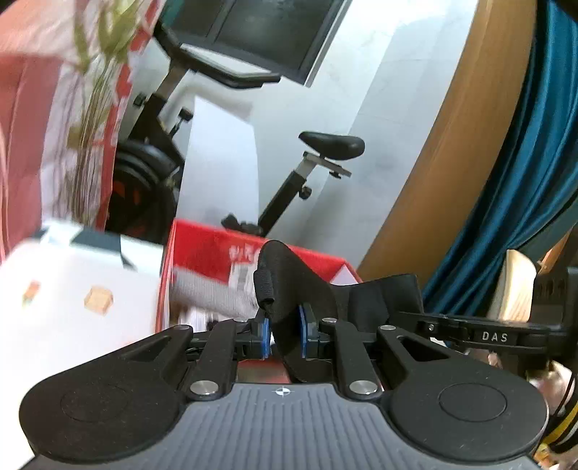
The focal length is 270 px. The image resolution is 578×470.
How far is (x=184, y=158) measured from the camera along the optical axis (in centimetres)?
87.2

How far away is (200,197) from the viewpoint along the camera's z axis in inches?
34.63

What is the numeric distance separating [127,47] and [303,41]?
0.946m

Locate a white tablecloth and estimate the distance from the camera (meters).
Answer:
(72,289), 0.315 meters

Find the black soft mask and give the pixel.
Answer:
(300, 289)

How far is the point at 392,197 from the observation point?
0.851 meters

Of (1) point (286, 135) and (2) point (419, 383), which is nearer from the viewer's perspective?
(2) point (419, 383)

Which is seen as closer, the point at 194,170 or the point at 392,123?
the point at 194,170

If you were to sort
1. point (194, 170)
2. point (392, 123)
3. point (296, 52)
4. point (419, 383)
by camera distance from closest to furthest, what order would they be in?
point (419, 383)
point (194, 170)
point (392, 123)
point (296, 52)

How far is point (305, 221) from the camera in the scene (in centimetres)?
143.0

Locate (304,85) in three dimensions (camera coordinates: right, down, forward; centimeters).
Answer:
(9.4, -73.0, 109.9)

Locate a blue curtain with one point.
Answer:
(524, 181)

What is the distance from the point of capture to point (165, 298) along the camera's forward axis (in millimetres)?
241

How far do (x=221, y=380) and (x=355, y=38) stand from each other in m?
1.416

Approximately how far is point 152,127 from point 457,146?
3.304 ft

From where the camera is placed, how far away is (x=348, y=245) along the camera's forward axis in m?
1.040

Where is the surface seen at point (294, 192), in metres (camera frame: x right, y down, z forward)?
(0.038, -0.192, 1.018)

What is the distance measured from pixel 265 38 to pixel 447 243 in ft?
4.053

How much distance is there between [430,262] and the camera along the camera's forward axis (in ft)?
3.034

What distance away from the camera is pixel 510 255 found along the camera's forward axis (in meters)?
0.572
